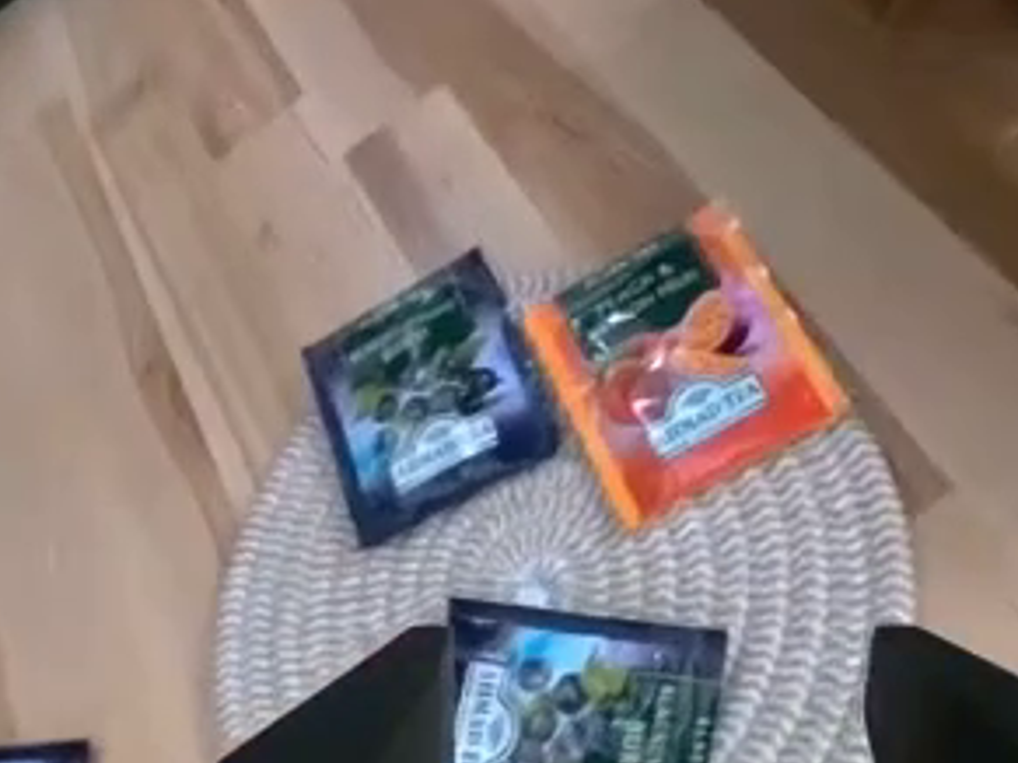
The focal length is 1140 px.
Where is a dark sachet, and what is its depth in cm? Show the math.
Location: (439, 421)
Opposite edges: (334, 444), (518, 350)
Span in pixels = sqrt((518 - 334)^2 + (444 - 350)^2) = 207 px
Real span: about 6.2 cm
Depth = focal length * real span / span in pixels = 1140 * 6.2 / 207 = 34.1 cm
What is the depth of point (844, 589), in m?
0.274
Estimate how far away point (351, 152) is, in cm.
40.4
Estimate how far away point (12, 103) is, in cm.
49.2
